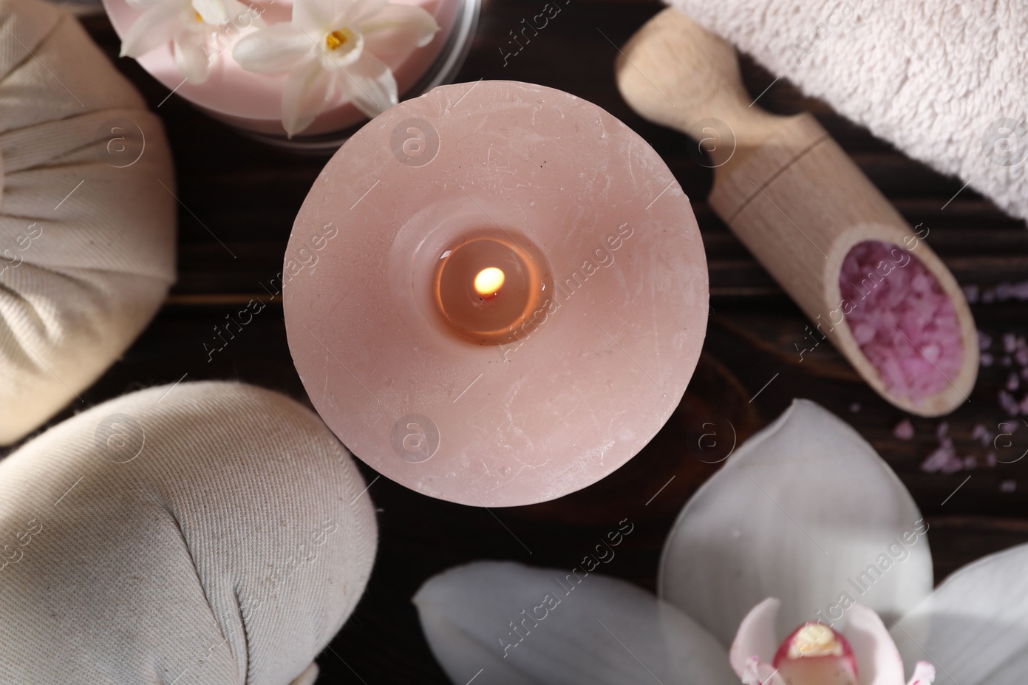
Query: Quick check: width of the wooden scoop? [cm]
Result: 2.4 centimeters
Query: Which of the pink candle at column 494, row 294 and the flower petal at column 797, row 530 is at the greater distance from the camera?
Result: It would be the flower petal.
Query: Find the true width of the pink candle at column 494, row 294. [cm]
Result: Probably around 5.7 centimeters.
Query: Along its longest axis, how long is the wooden scoop? [cm]
Result: Approximately 8.8 centimeters.
Query: Any idea how wide the flower petal at column 797, row 530 is? [cm]
Result: I'd estimate 3.7 centimeters.
